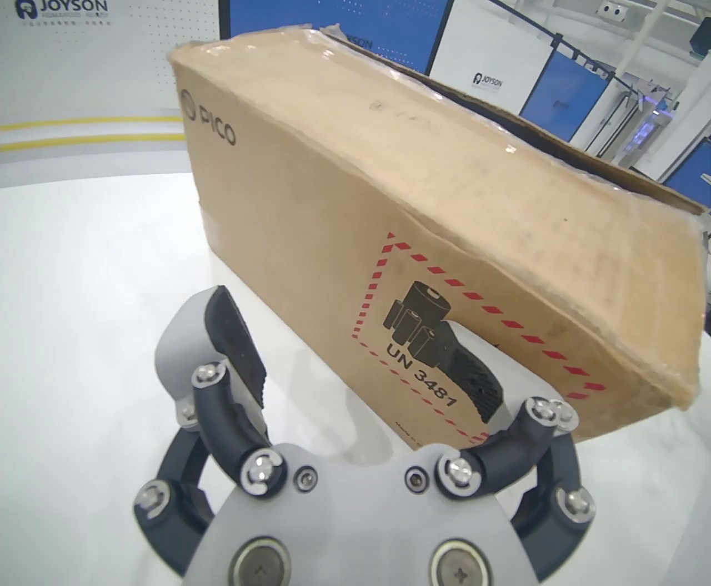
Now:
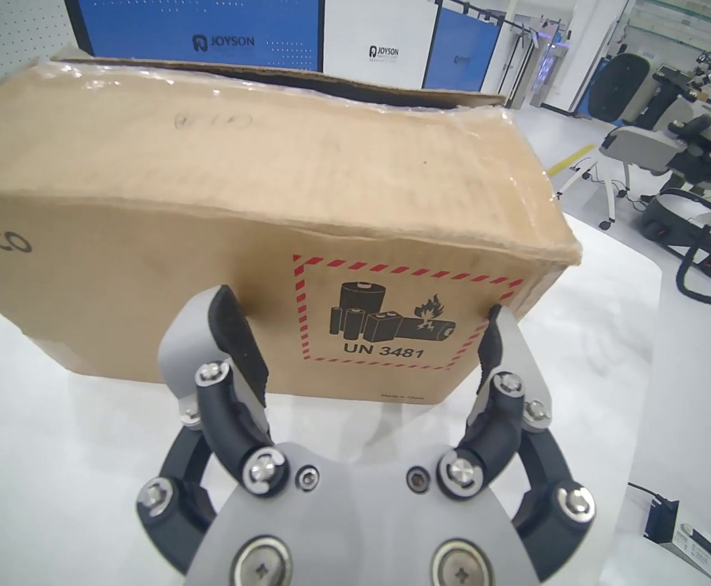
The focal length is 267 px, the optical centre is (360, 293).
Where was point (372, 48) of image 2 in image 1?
[478, 74]
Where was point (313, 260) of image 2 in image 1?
moved
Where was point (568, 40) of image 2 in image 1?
[674, 111]
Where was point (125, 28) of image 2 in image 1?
[263, 9]
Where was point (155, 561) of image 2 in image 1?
hidden
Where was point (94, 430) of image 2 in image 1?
hidden
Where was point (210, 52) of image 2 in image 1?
hidden
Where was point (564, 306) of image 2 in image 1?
hidden
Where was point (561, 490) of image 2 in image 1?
on the gripper
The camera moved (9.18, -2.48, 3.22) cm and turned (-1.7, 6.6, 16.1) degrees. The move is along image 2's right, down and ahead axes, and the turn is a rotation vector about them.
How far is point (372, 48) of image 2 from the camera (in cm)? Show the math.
Match in image 1: (478, 74)
Lens distortion: too large to triangulate
Estimated depth ≈ 220.7 cm
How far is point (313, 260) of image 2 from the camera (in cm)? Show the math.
Match in image 1: it moved, so can't triangulate
Estimated depth ≈ 9.7 cm
